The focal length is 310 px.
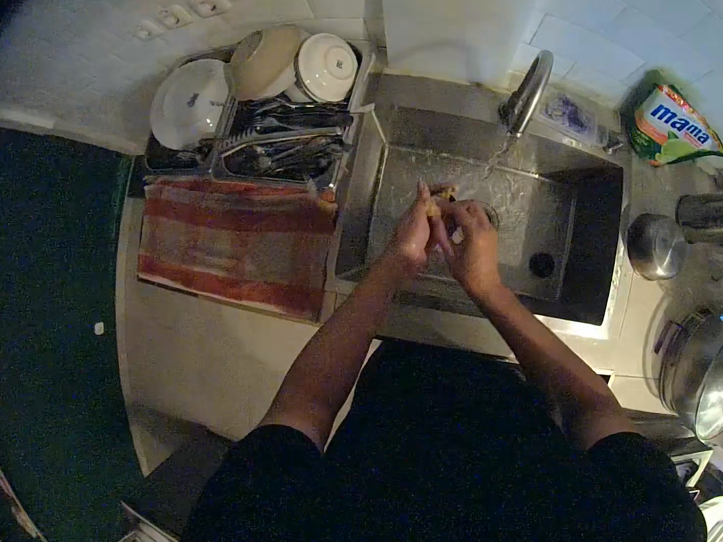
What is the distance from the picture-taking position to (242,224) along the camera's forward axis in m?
0.561

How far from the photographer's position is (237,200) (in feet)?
1.818

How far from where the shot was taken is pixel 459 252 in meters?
0.431

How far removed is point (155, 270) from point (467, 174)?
801mm

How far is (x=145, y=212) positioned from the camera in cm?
64.1

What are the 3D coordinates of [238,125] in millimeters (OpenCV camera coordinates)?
(-240, -275, 515)

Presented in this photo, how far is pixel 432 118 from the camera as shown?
2.298 ft

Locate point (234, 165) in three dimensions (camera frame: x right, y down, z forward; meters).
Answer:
(-0.246, -0.201, 0.536)

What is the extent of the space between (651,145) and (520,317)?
494 mm

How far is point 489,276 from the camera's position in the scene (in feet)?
1.332

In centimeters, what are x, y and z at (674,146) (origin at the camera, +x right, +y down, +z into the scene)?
(59.6, -27.1, 33.8)

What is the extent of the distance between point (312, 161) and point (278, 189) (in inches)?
3.16

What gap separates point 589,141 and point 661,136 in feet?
0.544

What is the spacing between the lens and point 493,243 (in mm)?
411

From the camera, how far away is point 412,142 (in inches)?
28.52

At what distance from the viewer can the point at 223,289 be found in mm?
597
